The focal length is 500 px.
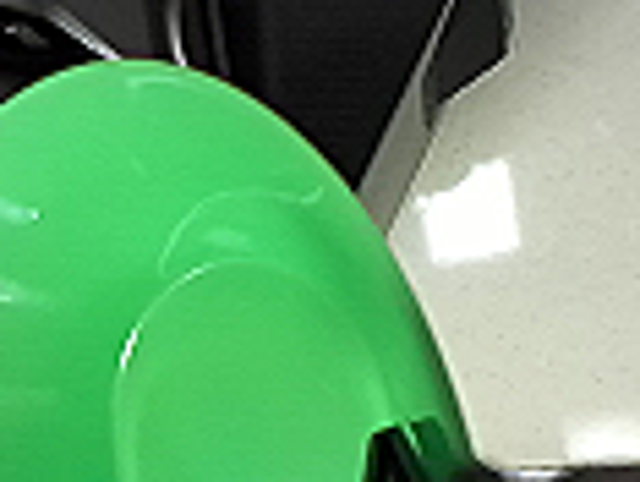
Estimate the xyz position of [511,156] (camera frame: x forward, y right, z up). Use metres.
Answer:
(0.702, 0.275, 0.122)

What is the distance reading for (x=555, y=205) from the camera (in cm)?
69.4

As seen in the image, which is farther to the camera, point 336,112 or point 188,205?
point 336,112

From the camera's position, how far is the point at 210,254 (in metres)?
0.18

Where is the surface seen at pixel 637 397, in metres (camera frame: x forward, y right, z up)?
(0.696, 0.453, -0.223)

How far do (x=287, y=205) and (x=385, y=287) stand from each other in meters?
0.04

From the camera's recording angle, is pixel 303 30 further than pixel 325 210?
Yes

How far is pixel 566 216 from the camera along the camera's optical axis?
69.1 cm

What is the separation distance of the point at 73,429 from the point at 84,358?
2.7 cm

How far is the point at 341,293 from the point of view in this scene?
0.480 ft

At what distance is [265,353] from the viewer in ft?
0.57

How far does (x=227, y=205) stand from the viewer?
16.9 centimetres

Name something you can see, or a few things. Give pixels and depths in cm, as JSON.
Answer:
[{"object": "green bowl", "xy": [155, 320], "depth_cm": 19.0}]

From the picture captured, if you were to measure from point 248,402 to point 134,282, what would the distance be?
63 millimetres

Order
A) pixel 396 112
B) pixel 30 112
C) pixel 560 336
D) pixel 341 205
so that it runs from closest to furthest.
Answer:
pixel 341 205
pixel 30 112
pixel 396 112
pixel 560 336

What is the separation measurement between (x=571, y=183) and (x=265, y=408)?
64.5cm

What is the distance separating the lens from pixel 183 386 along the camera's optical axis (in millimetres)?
185

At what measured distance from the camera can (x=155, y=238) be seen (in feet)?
0.60
